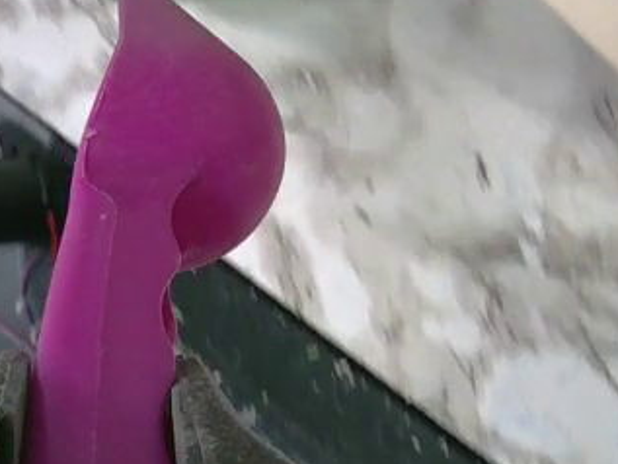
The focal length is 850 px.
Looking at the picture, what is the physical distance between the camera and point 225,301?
1.414 feet

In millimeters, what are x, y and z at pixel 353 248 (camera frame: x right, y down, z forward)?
(16, 7, 352)

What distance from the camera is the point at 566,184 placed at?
27.7cm

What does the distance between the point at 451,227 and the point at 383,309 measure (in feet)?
0.156

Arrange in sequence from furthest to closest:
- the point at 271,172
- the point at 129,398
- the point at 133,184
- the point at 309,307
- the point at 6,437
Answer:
the point at 309,307 > the point at 271,172 > the point at 133,184 > the point at 129,398 > the point at 6,437

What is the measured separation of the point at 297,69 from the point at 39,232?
0.289m

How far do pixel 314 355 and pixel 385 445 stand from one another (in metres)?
0.051

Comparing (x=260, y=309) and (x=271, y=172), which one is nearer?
(x=271, y=172)

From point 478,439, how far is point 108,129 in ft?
0.624

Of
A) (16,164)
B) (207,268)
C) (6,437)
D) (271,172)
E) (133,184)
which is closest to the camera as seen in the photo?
(6,437)

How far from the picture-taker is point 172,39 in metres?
0.202

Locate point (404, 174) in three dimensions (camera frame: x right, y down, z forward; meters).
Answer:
(0.033, -0.021, 0.327)

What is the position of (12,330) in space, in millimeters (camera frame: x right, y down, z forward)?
(-247, 82, 676)

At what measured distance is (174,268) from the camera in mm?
151

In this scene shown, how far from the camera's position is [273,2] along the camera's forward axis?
1.238 feet

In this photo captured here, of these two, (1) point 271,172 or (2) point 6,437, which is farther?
(1) point 271,172

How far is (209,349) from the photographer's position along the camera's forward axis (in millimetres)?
446

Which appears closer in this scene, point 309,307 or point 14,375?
point 14,375

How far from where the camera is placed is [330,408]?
0.373 m

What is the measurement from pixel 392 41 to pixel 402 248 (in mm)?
76

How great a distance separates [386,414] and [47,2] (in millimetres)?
386

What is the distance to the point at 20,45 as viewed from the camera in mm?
619

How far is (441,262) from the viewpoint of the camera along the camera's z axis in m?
0.317
